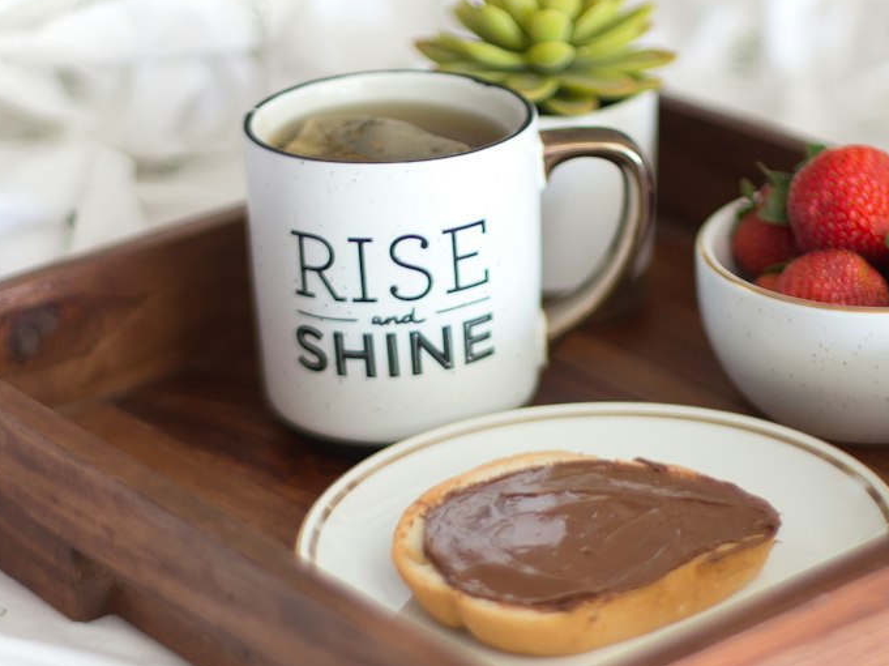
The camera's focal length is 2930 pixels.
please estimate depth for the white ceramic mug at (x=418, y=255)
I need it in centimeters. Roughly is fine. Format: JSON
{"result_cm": 84}

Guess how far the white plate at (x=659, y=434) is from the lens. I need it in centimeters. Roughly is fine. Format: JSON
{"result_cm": 86}

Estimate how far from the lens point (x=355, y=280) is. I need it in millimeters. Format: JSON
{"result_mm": 844}

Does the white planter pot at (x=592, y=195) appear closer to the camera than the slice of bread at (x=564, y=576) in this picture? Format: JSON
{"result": false}

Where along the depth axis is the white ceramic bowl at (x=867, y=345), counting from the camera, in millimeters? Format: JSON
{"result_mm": 844}

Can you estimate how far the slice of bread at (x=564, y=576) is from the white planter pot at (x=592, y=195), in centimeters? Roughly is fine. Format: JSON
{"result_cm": 22}

